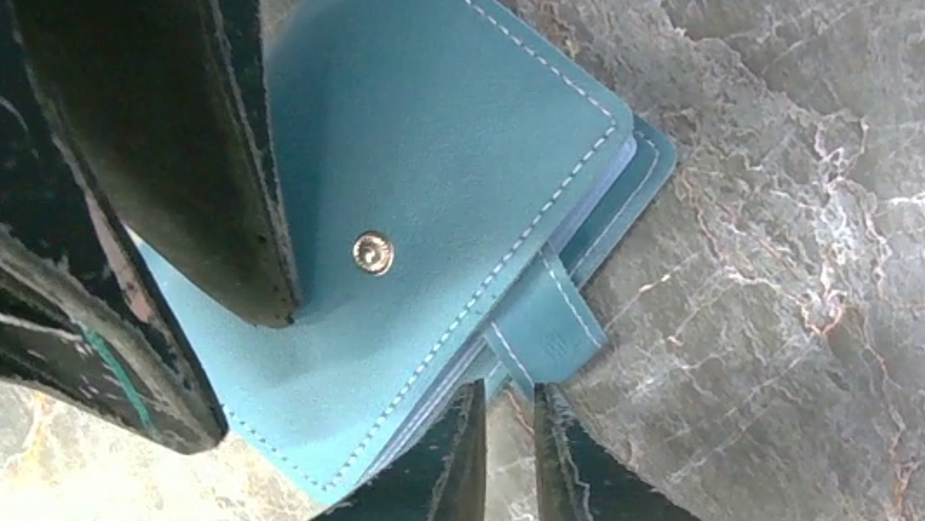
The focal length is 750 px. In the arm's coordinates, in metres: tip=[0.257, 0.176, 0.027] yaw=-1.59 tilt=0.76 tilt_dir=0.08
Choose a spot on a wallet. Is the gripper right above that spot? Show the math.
Wallet: at (472, 167)
Where the gripper would land: (511, 390)
Gap right in the picture: about -0.007 m
Gap up in the picture: about 0.045 m
Picture right, in the arm's axes = (cos(yaw), sin(yaw)) = (cos(-1.59), sin(-1.59)) = (-0.019, -1.000)
Picture up, in the arm's axes = (-sin(yaw), cos(yaw)) = (1.000, -0.019)
Move = gap right * picture right + gap up * picture up = -0.007 * (-0.019, -1.000) + 0.045 * (1.000, -0.019) = (0.045, 0.006) m
New position = tip + move = (0.257, 0.176) + (0.045, 0.006) = (0.302, 0.182) m
Length of the move = sqrt(0.045^2 + 0.006^2) = 0.045 m
Lined up (within 0.02 m)? 0.045 >= 0.02, so no
